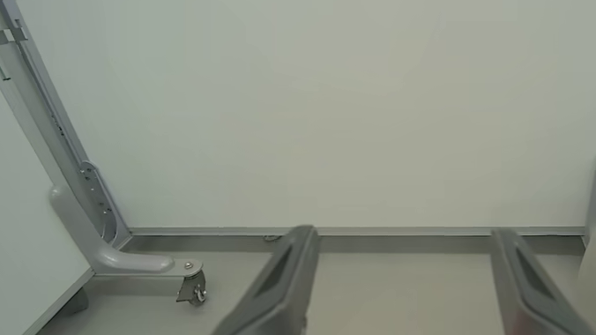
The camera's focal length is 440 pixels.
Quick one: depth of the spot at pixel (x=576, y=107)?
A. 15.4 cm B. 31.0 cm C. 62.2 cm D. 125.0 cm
C. 62.2 cm
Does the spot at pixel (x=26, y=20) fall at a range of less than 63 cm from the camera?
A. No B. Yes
A. No
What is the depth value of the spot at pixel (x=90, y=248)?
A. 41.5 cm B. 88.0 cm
B. 88.0 cm
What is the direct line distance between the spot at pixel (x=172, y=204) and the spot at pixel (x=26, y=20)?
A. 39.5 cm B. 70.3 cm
A. 39.5 cm
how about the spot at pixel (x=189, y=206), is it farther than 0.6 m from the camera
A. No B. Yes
B. Yes
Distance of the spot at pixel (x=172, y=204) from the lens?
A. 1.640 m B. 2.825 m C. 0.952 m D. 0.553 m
C. 0.952 m
